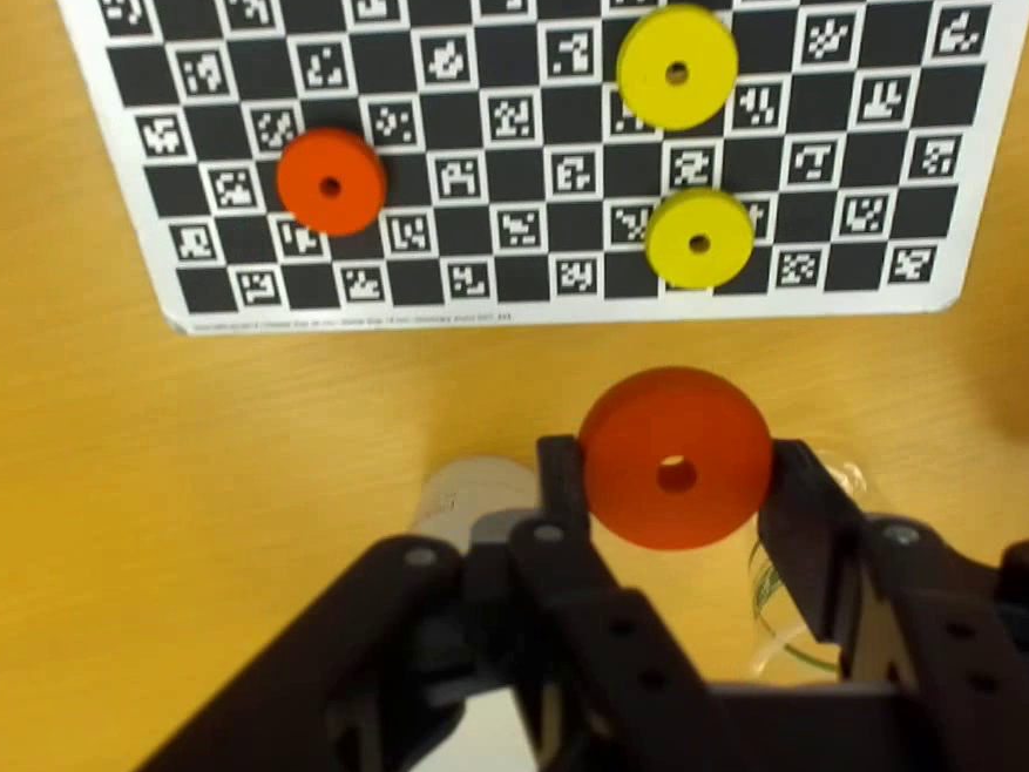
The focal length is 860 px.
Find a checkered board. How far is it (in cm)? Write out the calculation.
Location: (439, 49)
Endpoints: (107, 140), (997, 140)
Size in pixels = 997 − 107 = 890 px
Real size ≈ 29.9 cm
Depth = focal length × real size ÷ size in pixels = 860 × 29.9 ÷ 890 = 28.9 cm
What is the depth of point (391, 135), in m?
0.29
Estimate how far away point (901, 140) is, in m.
0.28
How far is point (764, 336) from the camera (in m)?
0.34
